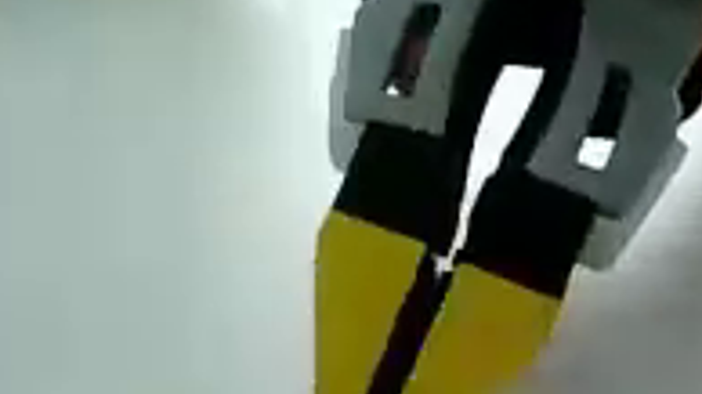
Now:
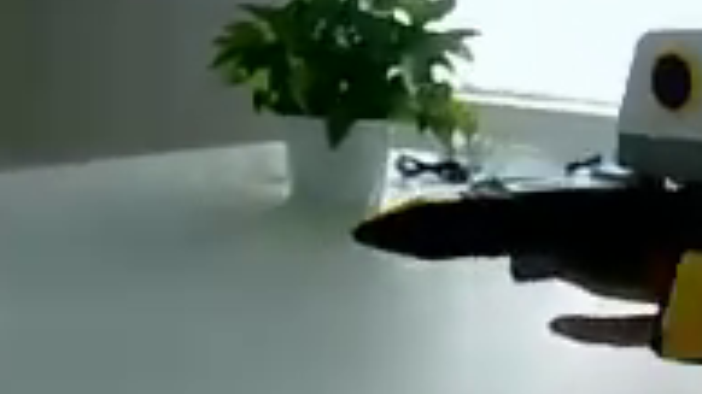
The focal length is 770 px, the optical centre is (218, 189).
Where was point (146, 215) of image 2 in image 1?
out of view
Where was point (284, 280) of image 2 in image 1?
[131, 16]
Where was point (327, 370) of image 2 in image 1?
[192, 89]
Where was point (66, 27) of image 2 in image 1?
out of view
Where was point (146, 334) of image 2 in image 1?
out of view
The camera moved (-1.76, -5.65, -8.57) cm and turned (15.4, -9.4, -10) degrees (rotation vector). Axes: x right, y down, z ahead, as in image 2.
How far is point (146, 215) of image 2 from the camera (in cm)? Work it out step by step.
Match in image 1: out of view, so can't triangulate
Depth by eye ≈ 94.6 cm
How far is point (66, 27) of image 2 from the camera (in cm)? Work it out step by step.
Match in image 1: out of view, so can't triangulate
Depth by eye ≈ 317.7 cm
